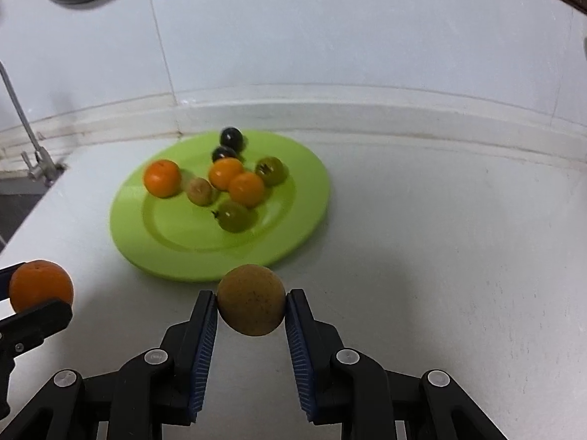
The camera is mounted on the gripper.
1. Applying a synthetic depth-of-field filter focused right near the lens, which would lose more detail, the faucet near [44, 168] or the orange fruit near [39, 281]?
The faucet.
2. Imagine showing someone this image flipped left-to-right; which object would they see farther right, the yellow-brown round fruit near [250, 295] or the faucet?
The faucet.
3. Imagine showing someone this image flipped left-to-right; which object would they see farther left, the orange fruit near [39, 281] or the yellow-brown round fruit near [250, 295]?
The yellow-brown round fruit.
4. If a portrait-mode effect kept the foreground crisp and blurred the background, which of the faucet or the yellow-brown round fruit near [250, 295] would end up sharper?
The yellow-brown round fruit.
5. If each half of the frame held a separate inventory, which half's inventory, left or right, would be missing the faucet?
Right.
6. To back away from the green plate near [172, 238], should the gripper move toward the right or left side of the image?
Right.
